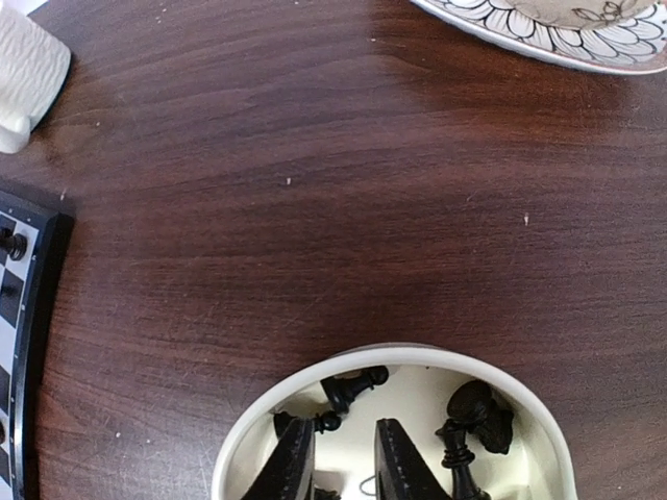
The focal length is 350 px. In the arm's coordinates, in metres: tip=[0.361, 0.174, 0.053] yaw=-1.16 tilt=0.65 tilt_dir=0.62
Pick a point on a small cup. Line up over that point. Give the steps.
Small cup: at (582, 15)
Where the gripper would land: (358, 409)
Gap right in the image ≈ 0.114 m
Gap up in the image ≈ 0.159 m
Image right, in the arm's axes = (cos(yaw), sin(yaw)) = (cos(-1.16), sin(-1.16)) = (0.399, -0.917)
Image up, in the arm's axes = (-sin(yaw), cos(yaw)) = (0.917, 0.399)
Move = gap right × image right + gap up × image up = 0.114 × (0.399, -0.917) + 0.159 × (0.917, 0.399) = (0.191, -0.041) m
New position = tip + move = (0.361, 0.174) + (0.191, -0.041) = (0.552, 0.133) m
Distance to move = √(0.191² + (-0.041)²) = 0.195 m
Lined up before moving (within 0.02 m)? 0.195 ≥ 0.02, so no
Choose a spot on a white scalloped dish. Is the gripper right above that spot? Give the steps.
White scalloped dish: at (496, 25)
Where the gripper would land: (358, 409)
Gap right in the image ≈ 0.080 m
Gap up in the image ≈ 0.177 m
Image right, in the arm's axes = (cos(yaw), sin(yaw)) = (cos(-1.16), sin(-1.16)) = (0.399, -0.917)
Image up, in the arm's axes = (-sin(yaw), cos(yaw)) = (0.917, 0.399)
Move = gap right × image right + gap up × image up = 0.080 × (0.399, -0.917) + 0.177 × (0.917, 0.399) = (0.194, -0.003) m
New position = tip + move = (0.361, 0.174) + (0.194, -0.003) = (0.555, 0.171) m
Distance to move = √(0.194² + (-0.003)²) = 0.194 m
Lined up (within 0.02 m)? 0.194 ≥ 0.02, so no
